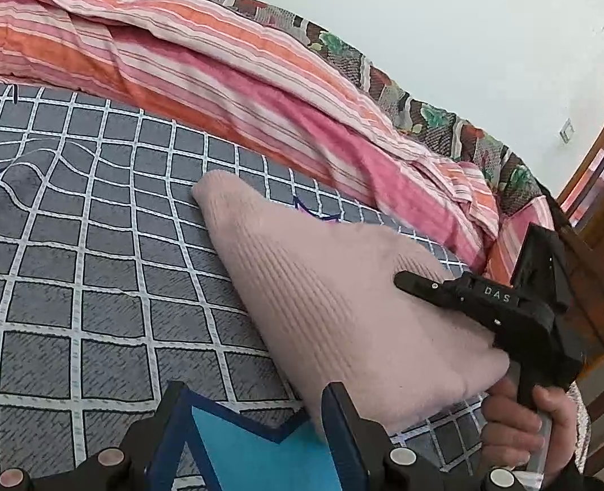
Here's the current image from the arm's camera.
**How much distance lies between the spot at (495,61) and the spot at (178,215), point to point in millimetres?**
around 947 millimetres

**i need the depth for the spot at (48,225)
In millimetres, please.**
around 200 millimetres

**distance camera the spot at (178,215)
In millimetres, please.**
around 316 millimetres

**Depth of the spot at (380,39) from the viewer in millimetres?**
around 677 millimetres

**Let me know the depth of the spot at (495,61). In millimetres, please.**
around 766 millimetres

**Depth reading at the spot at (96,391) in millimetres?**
around 132 millimetres

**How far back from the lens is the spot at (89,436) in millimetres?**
around 115 millimetres

